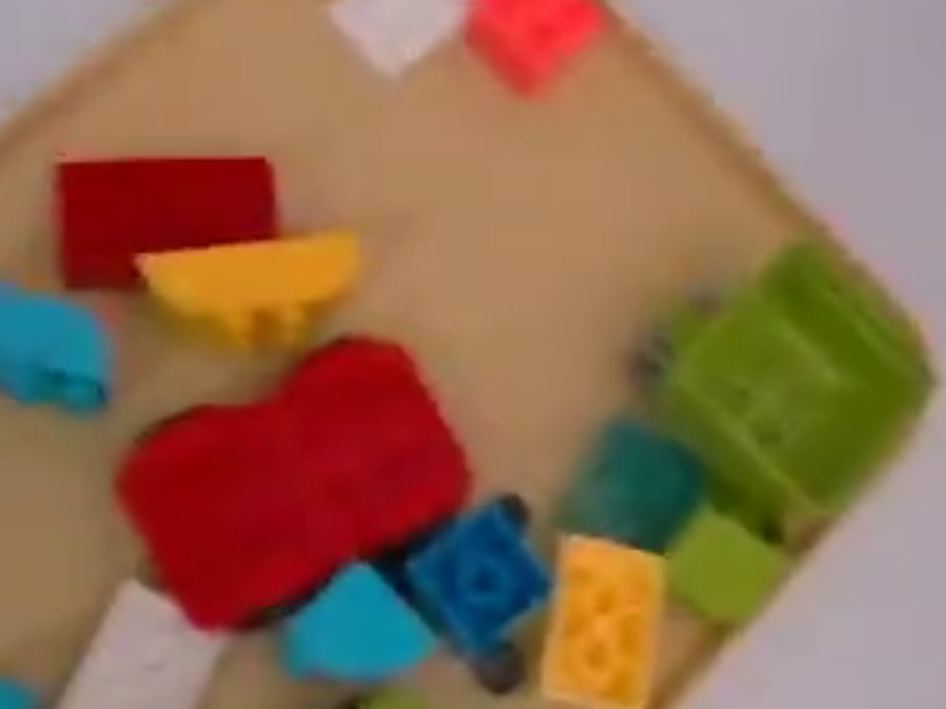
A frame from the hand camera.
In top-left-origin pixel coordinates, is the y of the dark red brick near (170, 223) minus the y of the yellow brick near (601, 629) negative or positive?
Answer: negative
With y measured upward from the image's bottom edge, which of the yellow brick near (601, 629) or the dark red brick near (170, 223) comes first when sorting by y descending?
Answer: the dark red brick
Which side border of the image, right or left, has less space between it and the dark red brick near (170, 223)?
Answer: left
